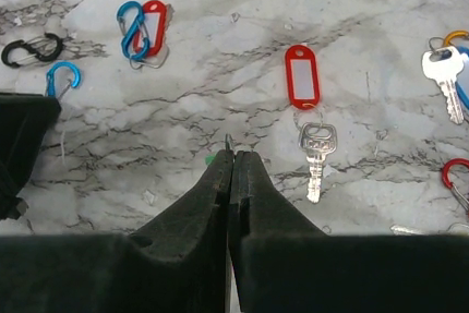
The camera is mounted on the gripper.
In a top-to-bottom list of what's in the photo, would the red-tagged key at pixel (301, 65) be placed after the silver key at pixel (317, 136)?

no

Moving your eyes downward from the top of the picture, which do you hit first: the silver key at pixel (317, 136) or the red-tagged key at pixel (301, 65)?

the red-tagged key

